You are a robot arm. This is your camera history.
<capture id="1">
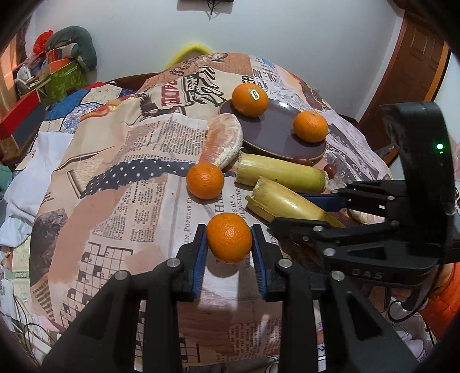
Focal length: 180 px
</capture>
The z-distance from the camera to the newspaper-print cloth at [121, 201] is sixteen centimetres.
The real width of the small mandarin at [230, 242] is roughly three centimetres.
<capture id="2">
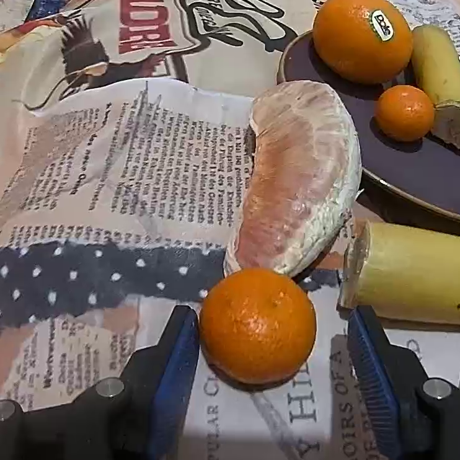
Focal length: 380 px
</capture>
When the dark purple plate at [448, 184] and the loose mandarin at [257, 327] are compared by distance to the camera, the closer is the loose mandarin.
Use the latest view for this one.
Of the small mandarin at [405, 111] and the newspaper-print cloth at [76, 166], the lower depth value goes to the newspaper-print cloth.
